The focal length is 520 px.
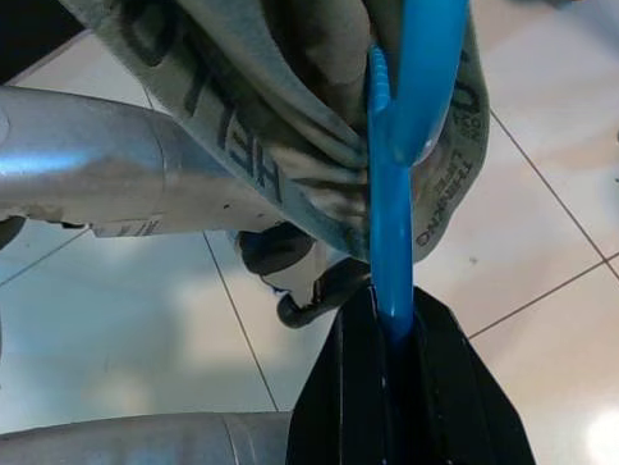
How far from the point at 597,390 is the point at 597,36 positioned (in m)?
0.57

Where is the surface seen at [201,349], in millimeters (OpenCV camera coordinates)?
(-183, 198, 889)

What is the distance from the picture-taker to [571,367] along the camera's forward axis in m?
0.70

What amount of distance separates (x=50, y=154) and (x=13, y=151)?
1.9 centimetres

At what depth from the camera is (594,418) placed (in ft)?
2.19

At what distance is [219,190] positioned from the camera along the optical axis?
0.40 m

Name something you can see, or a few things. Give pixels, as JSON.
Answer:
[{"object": "hanger", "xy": [390, 227]}]

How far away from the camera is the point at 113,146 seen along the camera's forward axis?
0.34 meters

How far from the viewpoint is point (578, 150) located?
2.576 ft

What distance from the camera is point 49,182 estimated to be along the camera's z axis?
1.044 ft

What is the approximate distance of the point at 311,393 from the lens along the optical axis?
3.13 inches

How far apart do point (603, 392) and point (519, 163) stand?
14.29 inches

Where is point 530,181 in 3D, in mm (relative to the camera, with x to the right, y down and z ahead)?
(351, -81, 798)

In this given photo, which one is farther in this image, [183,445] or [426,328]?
[183,445]

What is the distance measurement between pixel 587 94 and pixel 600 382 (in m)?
0.45

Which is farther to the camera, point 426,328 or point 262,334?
point 262,334

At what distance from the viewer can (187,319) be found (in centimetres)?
91.6

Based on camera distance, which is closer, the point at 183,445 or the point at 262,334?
the point at 183,445
